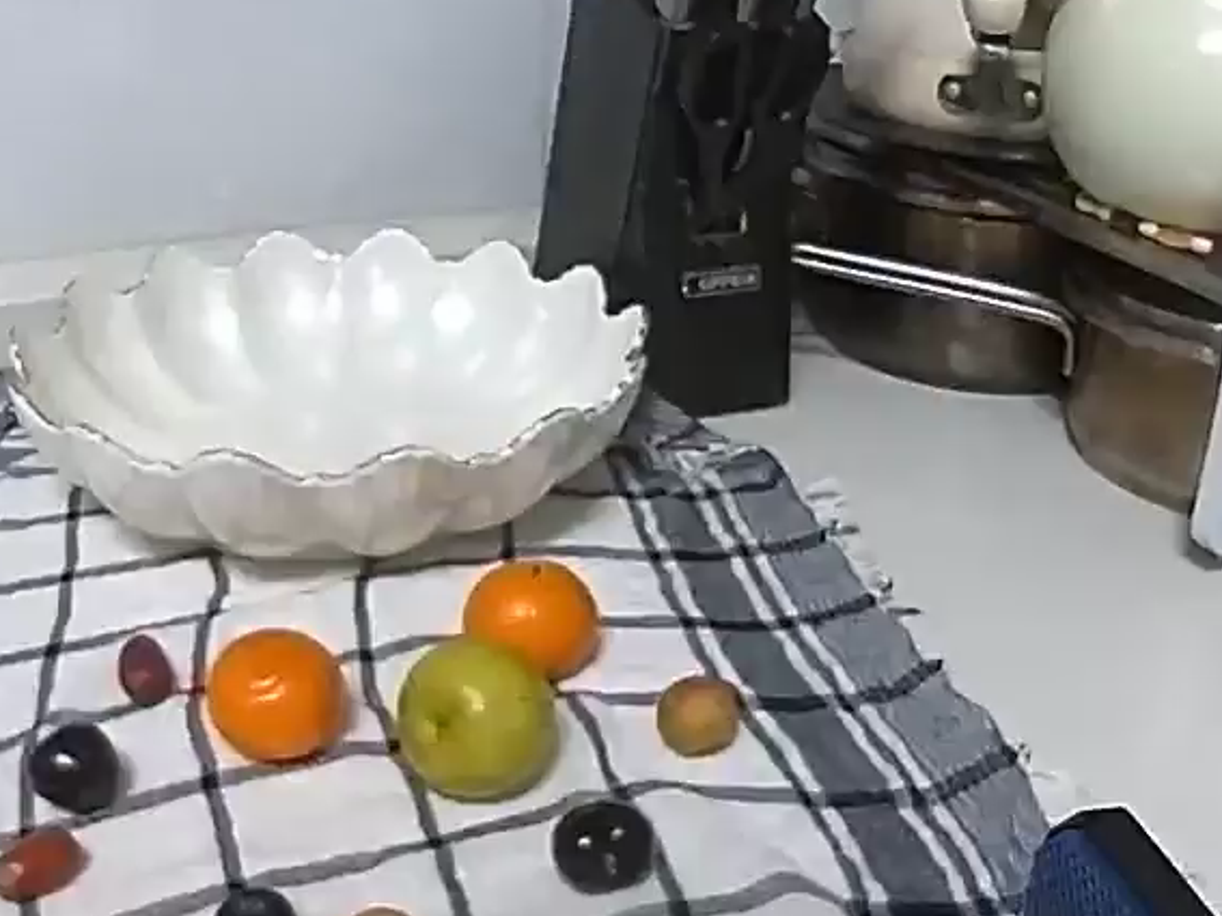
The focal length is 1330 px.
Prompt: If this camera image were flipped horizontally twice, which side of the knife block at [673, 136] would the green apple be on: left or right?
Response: Left.

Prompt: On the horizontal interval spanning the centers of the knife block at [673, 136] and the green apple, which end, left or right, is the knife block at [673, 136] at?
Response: Right.

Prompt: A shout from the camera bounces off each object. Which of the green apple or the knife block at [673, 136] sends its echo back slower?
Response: The knife block.

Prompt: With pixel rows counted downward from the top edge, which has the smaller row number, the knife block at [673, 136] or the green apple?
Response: The knife block.

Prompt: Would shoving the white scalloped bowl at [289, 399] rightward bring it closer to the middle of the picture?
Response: Yes.

